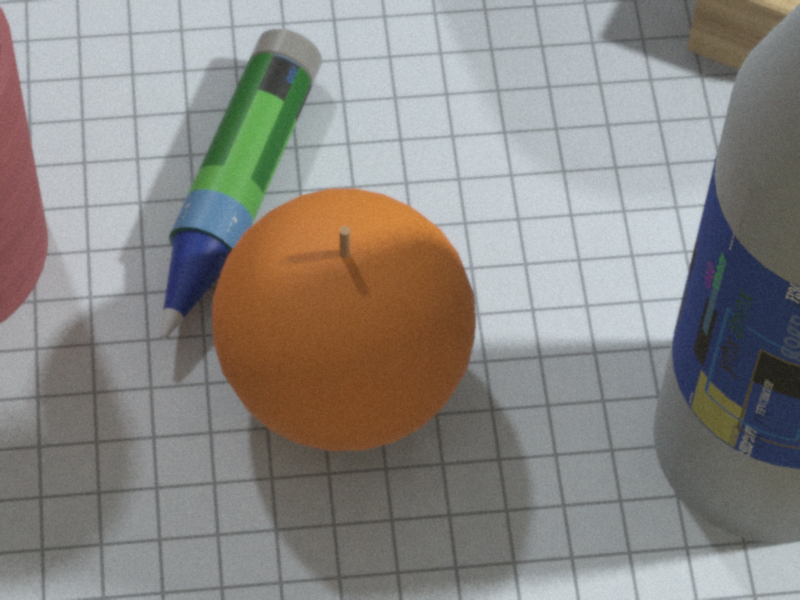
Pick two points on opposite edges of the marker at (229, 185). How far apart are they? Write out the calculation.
Actual span ≈ 1.9 cm
Edge pixels: (198, 171), (262, 200)
Span in the image = sqrt((262 - 198)^2 + (200 - 171)^2) = 70 px
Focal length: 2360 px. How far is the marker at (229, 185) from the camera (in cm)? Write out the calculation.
Distance from the camera = focal length * actual span / span in the image = 2360 * 1.9 / 70 = 64.1 cm
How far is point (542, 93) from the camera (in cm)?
66.4
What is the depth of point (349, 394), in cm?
56.1
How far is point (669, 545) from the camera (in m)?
0.591
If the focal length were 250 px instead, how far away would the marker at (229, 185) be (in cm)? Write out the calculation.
Distance from the camera = focal length * actual span / span in the image = 250 * 1.9 / 70 = 6.8 cm
